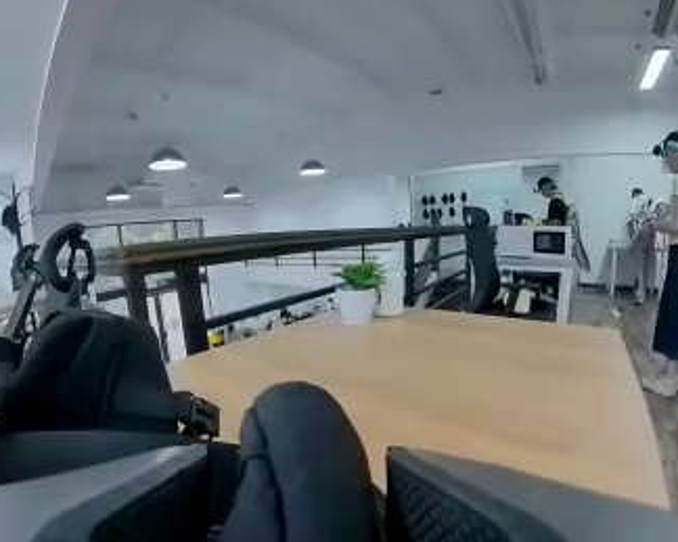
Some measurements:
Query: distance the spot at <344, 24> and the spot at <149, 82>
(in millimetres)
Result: About 2810 mm.
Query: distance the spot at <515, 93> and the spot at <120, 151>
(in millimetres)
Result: About 7020 mm.
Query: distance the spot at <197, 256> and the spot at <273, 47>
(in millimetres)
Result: About 4176 mm.
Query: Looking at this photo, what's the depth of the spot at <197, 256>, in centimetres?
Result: About 80.4 cm.
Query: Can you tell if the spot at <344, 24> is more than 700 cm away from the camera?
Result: No.
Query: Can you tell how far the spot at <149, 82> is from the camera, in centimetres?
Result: About 370.4 cm.
